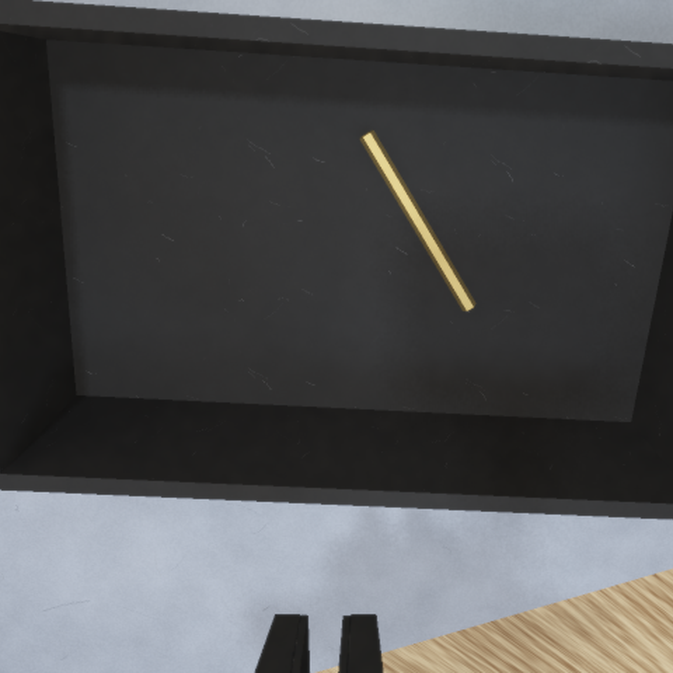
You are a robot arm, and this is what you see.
Question: how far to the driver bit from gripper tips in each direction
Answer in a sentence.
Answer: To land the fingertips on the driver bit, translate the gripper 2.0cm to the right, 7.3cm up and 8.6cm forward.

Question: Figure out the distance from the fingertips to the tray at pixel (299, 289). Answer in a sentence.
Answer: The tray is located 10.5cm from the end effector's fingertips.

Question: In camera terms, does the TCP go up or down to point at the spot at pixel (132, 435)? Answer in a sentence.
Answer: For the fingers to point right at the spot at pixel (132, 435), the wrist-cam view says move up.

Question: How far sideways must you move the gripper to be aligned with the spot at pixel (509, 393)? Answer in a sentence.
Answer: The lateral offset of the spot at pixel (509, 393) from the gripper fingertips is 4.9cm to the right.

Question: Measure how far the spot at pixel (543, 509) is from the gripper's fingertips. Answer in a sentence.
Answer: The distance separating the spot at pixel (543, 509) from the fingertips is 6.9cm.

Question: Left or right: which way must the jaws travel to line up with the spot at pixel (132, 435)? Answer in a sentence.
Answer: Compared with the jaws, the spot at pixel (132, 435) is off to the left.

